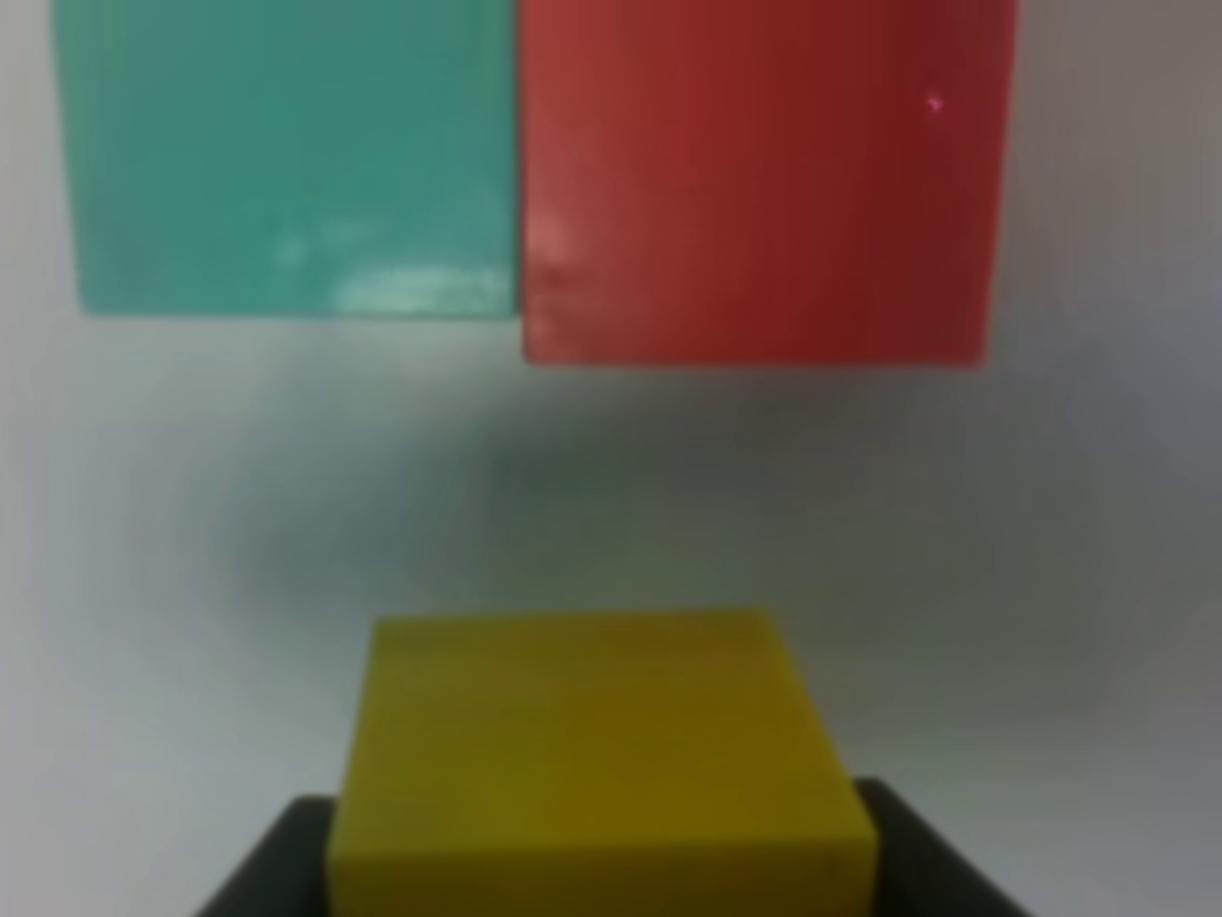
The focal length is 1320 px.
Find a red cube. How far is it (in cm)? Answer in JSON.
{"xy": [768, 176], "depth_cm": 11.1}
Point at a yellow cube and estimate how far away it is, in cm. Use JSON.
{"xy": [594, 751], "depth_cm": 11.3}
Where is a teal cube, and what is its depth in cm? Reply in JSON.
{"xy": [280, 155], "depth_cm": 11.3}
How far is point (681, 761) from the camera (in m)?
0.112
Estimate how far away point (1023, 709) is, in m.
0.161
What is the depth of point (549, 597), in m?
0.163
